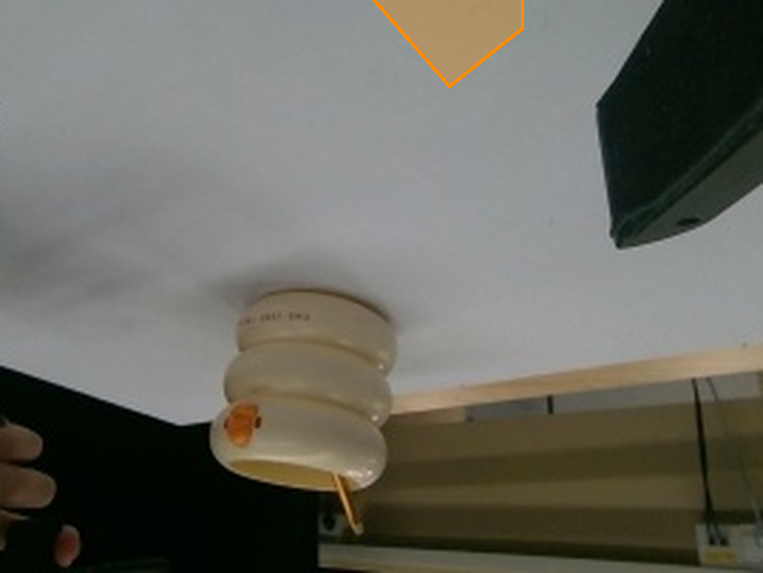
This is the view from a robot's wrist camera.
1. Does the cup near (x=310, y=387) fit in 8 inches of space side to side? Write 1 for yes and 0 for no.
1
